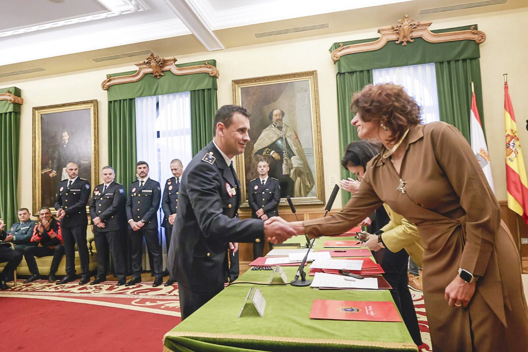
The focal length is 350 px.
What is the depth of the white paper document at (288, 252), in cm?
253.5
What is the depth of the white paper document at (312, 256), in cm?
225.0
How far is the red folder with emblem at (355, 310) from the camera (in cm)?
121.0
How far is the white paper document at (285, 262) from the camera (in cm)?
218.5
